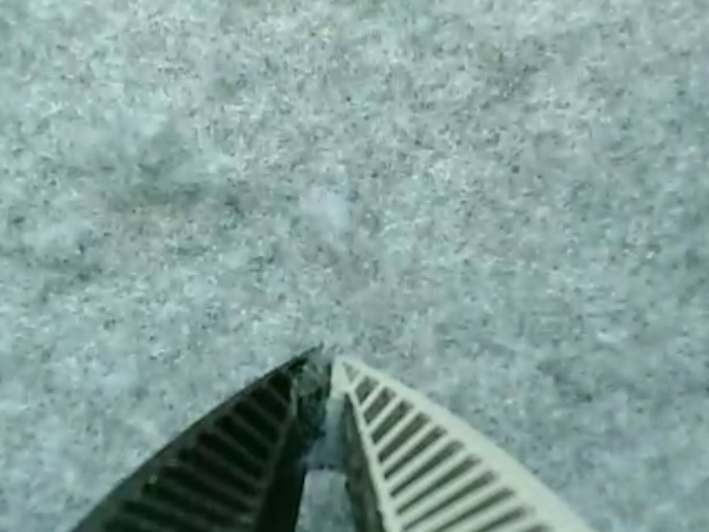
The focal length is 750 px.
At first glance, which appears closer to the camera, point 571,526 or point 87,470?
point 571,526

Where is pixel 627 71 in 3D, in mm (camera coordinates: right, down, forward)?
(48, -34, 132)

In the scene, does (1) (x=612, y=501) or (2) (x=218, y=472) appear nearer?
(2) (x=218, y=472)

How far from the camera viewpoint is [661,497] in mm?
127

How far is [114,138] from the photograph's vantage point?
0.145 metres

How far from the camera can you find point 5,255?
14.6 centimetres

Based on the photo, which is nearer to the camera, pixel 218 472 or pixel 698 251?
pixel 218 472

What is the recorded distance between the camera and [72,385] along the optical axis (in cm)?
14.3

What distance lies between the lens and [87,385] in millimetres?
142

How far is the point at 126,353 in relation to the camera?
0.142 metres

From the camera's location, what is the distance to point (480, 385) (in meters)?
0.132

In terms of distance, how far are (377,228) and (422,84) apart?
2.7 cm

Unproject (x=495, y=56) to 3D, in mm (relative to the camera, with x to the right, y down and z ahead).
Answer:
(25, -38, 135)

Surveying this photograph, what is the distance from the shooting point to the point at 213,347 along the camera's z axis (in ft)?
0.458

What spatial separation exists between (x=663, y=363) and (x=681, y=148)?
0.123ft

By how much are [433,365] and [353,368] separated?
0.052 ft

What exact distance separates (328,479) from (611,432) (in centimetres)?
4.9

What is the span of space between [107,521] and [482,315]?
70 mm

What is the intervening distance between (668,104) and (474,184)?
0.119 ft

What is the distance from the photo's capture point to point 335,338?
136 millimetres

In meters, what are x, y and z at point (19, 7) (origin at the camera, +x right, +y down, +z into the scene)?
(-0.065, -0.050, 0.149)
